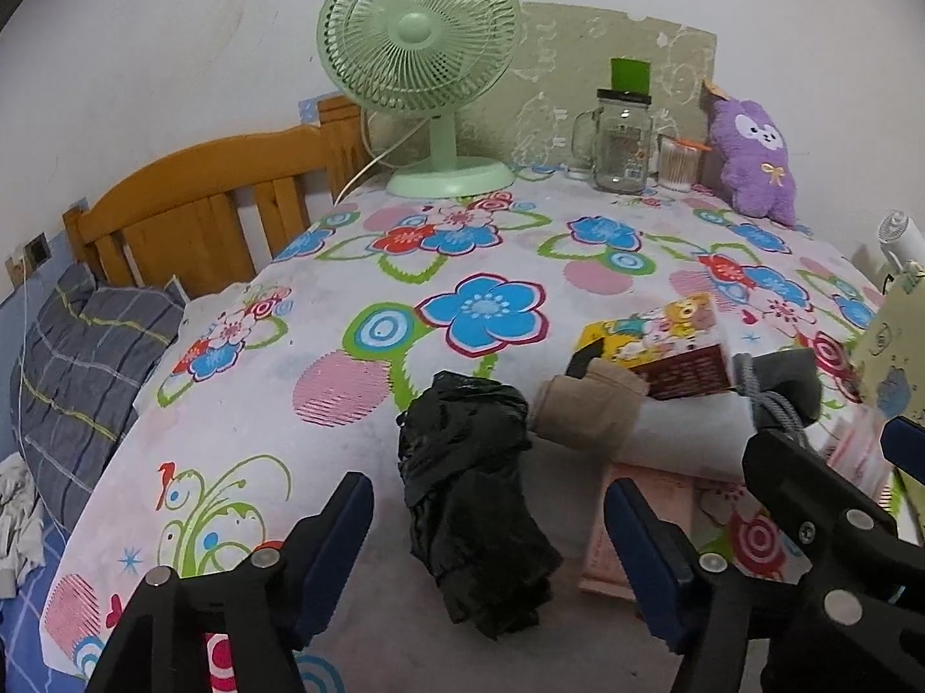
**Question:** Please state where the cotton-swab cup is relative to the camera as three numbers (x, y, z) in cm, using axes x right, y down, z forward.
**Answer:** [28.1, -31.4, 47.8]

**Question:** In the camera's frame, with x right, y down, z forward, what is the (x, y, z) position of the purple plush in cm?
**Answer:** [38.5, -31.4, 41.4]

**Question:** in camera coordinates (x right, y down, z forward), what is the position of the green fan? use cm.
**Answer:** [-7.0, -31.5, 31.2]

